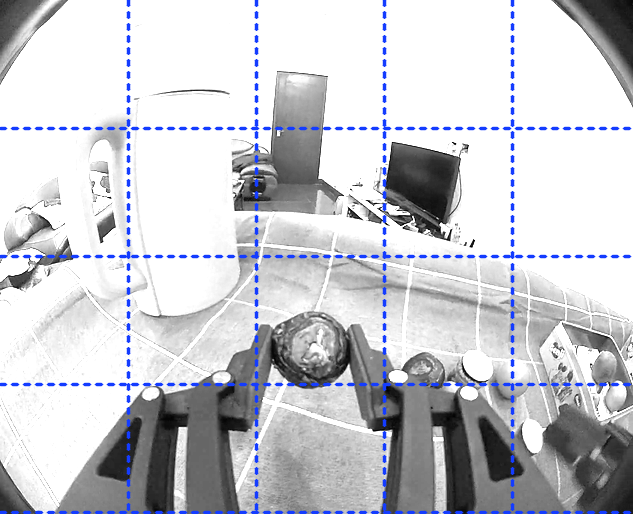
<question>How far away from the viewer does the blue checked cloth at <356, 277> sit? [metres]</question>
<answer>Approx. 0.26 metres.</answer>
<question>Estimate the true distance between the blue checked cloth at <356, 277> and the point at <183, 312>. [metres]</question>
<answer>Approx. 0.19 metres.</answer>
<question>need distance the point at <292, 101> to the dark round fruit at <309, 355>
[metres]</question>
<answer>Approx. 4.36 metres.</answer>
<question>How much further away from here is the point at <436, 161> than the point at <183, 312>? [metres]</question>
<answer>Approx. 1.09 metres.</answer>
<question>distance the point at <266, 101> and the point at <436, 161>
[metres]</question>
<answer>Approx. 3.24 metres.</answer>
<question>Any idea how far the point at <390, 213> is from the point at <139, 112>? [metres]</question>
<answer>Approx. 1.70 metres.</answer>
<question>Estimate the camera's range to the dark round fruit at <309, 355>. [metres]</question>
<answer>Approx. 0.10 metres.</answer>
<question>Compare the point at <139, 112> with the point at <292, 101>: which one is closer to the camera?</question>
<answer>The point at <139, 112>.</answer>
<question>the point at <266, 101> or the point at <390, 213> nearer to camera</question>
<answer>The point at <390, 213>.</answer>
